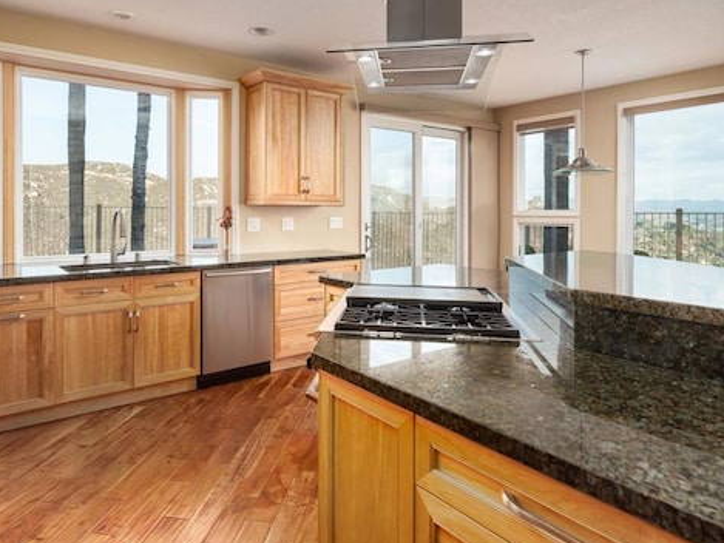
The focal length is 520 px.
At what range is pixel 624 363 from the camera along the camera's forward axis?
50.6 inches

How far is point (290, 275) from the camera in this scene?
4.00 meters

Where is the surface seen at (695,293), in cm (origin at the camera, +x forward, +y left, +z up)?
(130, -80, -5)

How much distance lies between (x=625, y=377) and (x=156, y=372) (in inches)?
116

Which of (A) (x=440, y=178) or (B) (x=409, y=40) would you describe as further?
(A) (x=440, y=178)

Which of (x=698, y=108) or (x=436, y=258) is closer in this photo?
(x=698, y=108)

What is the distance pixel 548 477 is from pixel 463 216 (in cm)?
555

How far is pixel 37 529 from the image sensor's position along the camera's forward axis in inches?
77.0

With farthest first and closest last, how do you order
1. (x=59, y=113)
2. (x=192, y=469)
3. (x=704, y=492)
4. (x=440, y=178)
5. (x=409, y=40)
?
(x=440, y=178), (x=59, y=113), (x=192, y=469), (x=409, y=40), (x=704, y=492)

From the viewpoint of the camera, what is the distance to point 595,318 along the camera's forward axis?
139 cm

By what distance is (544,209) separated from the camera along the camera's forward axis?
6.06 meters

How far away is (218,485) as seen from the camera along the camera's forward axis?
2342mm

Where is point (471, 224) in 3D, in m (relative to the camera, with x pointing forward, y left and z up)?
(6.23, -1.29, 0.56)

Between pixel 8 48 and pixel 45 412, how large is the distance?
2286 mm

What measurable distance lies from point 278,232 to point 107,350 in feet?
6.06

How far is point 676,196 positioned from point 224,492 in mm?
4846

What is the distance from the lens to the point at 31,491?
2232 millimetres

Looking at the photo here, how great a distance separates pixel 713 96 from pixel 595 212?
1.40 m

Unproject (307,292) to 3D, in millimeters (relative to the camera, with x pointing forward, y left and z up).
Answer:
(4105, 436, -164)

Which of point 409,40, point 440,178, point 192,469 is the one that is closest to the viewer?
point 409,40

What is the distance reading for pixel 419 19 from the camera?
5.99 feet

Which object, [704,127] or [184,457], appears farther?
[704,127]

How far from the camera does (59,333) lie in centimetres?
295
